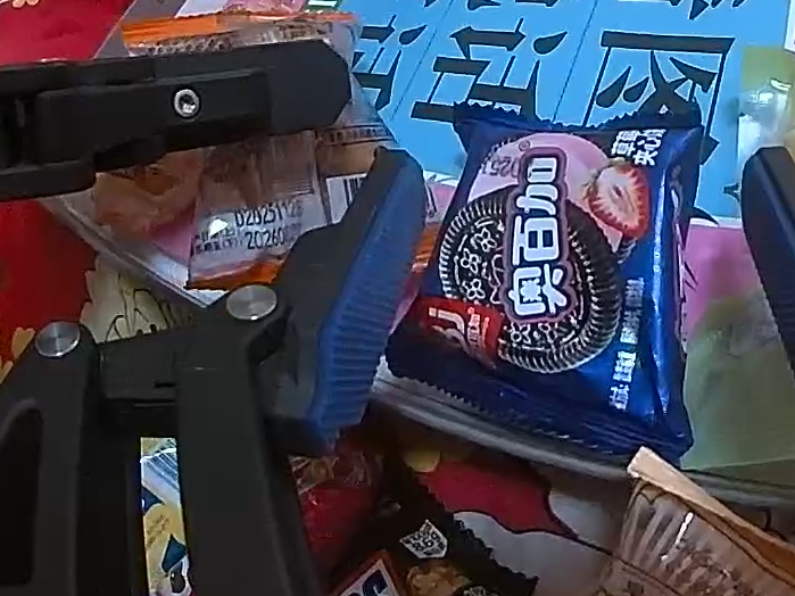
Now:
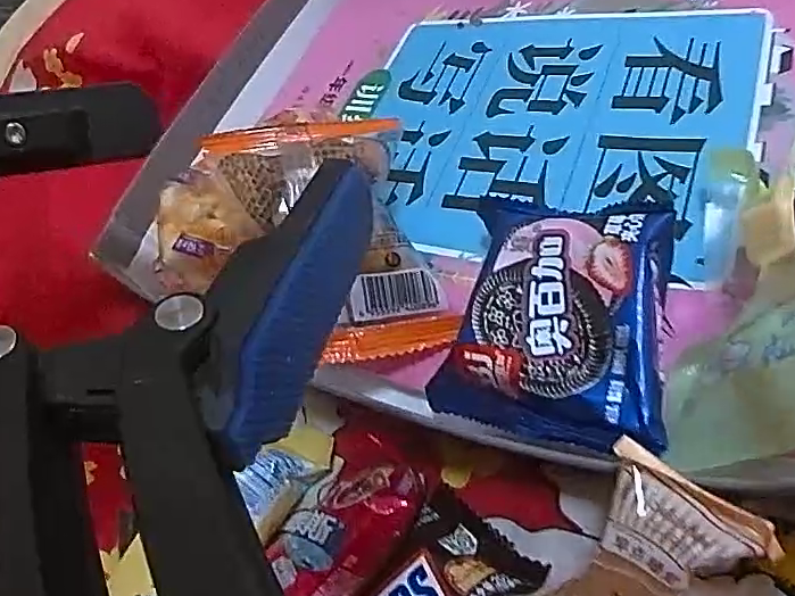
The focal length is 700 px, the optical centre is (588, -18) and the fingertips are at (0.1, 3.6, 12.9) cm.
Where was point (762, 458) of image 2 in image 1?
out of view
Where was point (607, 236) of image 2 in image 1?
[616, 157]
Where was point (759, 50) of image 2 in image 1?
out of view
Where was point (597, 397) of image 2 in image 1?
[600, 374]
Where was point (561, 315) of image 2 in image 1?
[554, 262]
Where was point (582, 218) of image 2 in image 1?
[582, 134]
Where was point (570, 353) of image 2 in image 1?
[565, 313]
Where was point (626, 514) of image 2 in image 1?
[642, 553]
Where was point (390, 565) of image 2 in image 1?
[341, 570]
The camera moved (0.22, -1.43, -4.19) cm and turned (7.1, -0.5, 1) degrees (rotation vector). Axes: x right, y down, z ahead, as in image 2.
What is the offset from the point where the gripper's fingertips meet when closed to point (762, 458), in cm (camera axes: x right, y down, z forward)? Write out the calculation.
Match in image 1: out of view, so can't triangulate
Depth by eye ≈ 12.1 cm
Right of the camera ≈ 3.7 cm
Down from the camera ≈ 10.2 cm
Offset = (right, down, depth) − fingertips = (3.7, 10.2, 12.1) − (0.1, 3.6, 12.9) = (3.6, 6.6, -0.8) cm
Would closing now pinch that exact spot? no
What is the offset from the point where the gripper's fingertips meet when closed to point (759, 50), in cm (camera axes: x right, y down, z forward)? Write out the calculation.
Match in image 1: out of view, so can't triangulate
Depth by eye ≈ 24.3 cm
Right of the camera ≈ 6.1 cm
Down from the camera ≈ 2.4 cm
Offset = (right, down, depth) − fingertips = (6.1, 2.4, 24.3) − (0.1, 3.6, 12.9) = (6.0, -1.2, 11.4) cm
Would closing now pinch that exact spot? no
